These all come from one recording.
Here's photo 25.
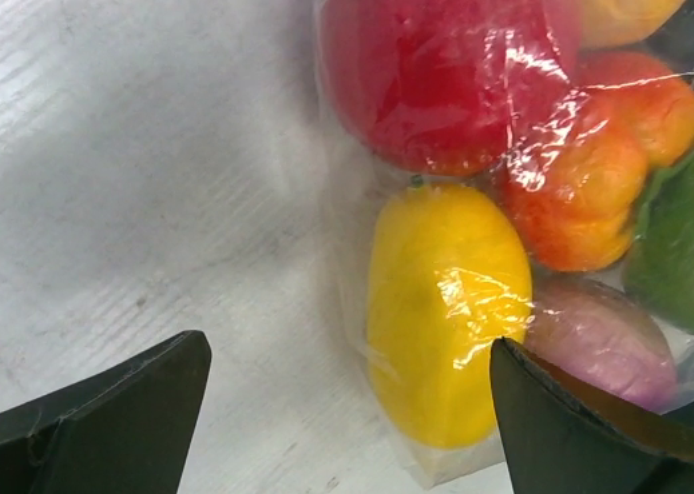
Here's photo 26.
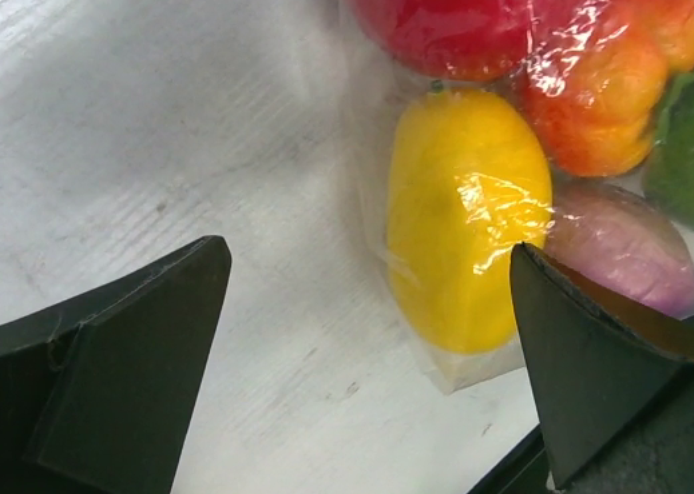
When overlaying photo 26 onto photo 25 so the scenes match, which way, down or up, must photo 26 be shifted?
down
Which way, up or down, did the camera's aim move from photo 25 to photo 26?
down
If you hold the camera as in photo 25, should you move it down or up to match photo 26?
down
